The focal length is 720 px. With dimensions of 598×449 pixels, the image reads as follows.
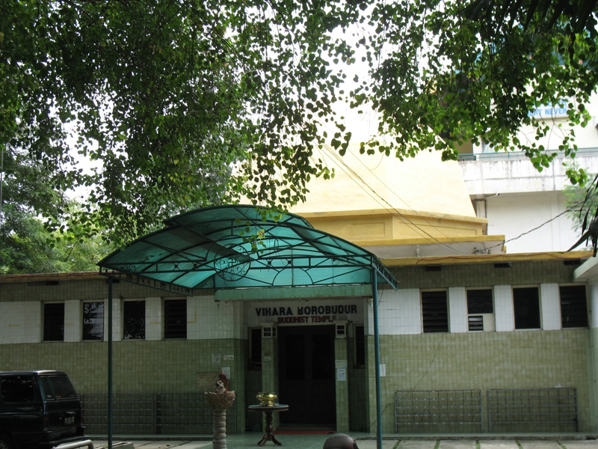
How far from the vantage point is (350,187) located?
21.8 meters

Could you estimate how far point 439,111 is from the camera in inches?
455

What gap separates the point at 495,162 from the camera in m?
31.2

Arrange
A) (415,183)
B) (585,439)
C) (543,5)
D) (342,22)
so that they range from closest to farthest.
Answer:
1. (543,5)
2. (342,22)
3. (585,439)
4. (415,183)

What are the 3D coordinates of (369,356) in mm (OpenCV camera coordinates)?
(1785, 3334, 18297)

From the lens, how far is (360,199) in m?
21.4

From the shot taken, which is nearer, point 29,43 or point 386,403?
point 29,43

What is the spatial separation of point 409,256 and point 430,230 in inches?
50.1

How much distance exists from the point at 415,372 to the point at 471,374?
1.34 metres

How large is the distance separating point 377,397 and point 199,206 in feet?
25.0

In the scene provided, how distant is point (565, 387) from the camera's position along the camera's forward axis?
17.2 m

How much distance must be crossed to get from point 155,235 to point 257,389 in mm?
8099

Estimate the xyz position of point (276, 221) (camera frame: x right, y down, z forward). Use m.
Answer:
(-0.38, -0.04, 11.98)

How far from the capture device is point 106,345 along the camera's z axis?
19.6m

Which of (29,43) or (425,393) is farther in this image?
(425,393)

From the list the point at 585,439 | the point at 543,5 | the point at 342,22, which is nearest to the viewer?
the point at 543,5

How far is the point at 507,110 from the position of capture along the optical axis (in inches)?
422

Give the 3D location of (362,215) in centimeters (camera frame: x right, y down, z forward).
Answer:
(178, -26, 2036)

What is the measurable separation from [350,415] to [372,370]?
1.69 meters

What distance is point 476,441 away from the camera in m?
16.4

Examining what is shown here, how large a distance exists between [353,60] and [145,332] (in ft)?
37.2

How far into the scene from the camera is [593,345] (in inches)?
676

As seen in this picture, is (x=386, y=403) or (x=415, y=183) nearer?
(x=386, y=403)
